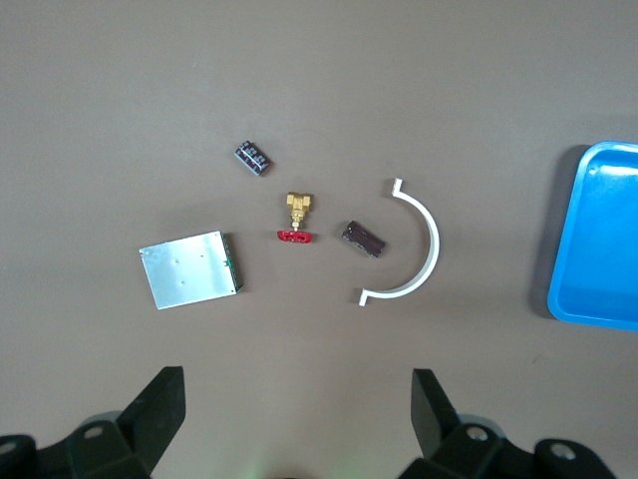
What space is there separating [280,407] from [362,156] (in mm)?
435

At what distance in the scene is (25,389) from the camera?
670 millimetres

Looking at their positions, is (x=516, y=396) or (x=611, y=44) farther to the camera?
(x=516, y=396)

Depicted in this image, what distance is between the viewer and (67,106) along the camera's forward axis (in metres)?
0.585

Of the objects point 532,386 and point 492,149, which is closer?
point 492,149

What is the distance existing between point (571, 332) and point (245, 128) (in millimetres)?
597

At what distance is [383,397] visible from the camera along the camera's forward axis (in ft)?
2.096

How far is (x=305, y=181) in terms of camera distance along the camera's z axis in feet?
1.924

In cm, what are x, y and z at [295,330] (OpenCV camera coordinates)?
(-4.3, 14.1, 62.8)

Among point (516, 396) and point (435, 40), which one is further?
point (516, 396)

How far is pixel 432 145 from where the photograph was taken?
0.567 m

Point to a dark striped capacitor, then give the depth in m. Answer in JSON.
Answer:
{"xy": [254, 159], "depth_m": 0.558}

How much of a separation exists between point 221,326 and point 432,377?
54.2 centimetres

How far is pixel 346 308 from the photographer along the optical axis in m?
0.617

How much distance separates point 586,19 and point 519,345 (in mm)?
481

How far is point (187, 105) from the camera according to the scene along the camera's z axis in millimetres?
576

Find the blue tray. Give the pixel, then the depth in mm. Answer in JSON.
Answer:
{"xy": [598, 240], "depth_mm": 575}

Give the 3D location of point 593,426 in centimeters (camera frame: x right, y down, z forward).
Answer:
(44.4, 29.9, 62.7)

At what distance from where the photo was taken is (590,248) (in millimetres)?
578
